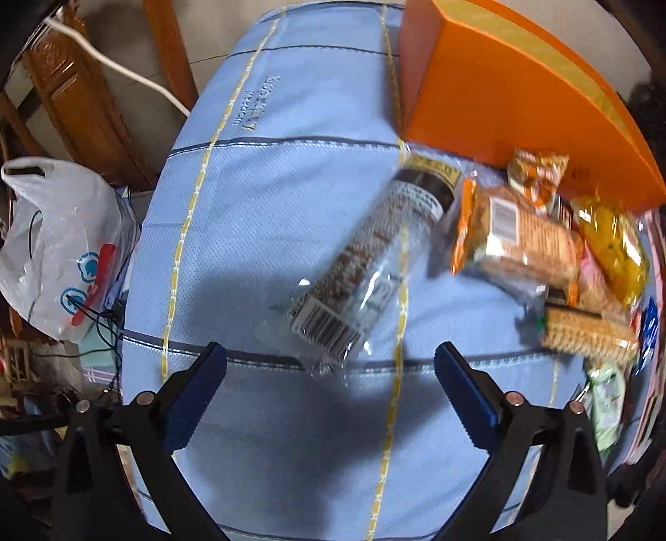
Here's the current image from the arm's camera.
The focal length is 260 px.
Depth to the orange box, please.

~10.0 centimeters

How much is the width of the barcode at (317, 323)?

~2.0 centimeters

How far does the barcode at (317, 323) extend at its longest?

~3.8 centimeters

